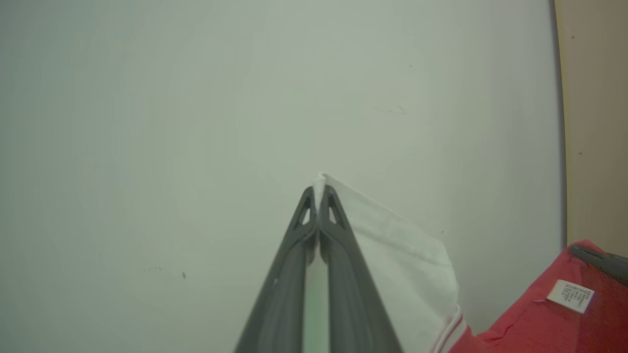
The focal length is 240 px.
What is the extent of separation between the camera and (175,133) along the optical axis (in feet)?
1.013

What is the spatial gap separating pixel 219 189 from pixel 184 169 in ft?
0.171

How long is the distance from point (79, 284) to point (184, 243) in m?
0.122

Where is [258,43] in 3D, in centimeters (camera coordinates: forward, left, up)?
(35.2, 8.2, 21.4)

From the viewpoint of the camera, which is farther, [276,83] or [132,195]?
[276,83]

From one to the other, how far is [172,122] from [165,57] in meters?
0.084

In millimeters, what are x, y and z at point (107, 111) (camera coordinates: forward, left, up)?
(278, 250, 91)

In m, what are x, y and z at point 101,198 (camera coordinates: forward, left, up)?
(0.278, 0.257, -0.016)

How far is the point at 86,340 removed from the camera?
0.269 meters

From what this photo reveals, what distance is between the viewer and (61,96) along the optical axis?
0.261 meters

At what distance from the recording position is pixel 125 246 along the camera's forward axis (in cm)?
29.0

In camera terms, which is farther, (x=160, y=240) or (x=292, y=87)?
(x=292, y=87)

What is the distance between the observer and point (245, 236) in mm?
358

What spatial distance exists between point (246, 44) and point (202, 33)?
0.058 m

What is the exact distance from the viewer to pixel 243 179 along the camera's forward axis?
0.346 metres

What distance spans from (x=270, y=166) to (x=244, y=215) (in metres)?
0.084

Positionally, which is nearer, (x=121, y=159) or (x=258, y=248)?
(x=121, y=159)

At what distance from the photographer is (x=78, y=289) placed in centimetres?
26.8

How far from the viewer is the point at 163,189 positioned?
306 millimetres

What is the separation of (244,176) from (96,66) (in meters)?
0.219

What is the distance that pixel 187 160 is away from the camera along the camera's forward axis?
1.036ft
